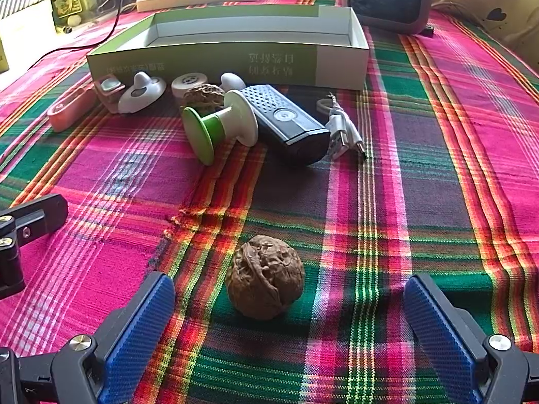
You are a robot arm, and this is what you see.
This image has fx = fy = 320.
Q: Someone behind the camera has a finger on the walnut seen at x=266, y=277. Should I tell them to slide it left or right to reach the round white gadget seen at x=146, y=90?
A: left
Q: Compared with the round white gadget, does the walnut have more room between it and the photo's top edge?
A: yes
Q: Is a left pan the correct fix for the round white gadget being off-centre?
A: yes
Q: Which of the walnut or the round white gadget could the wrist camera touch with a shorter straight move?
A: the walnut
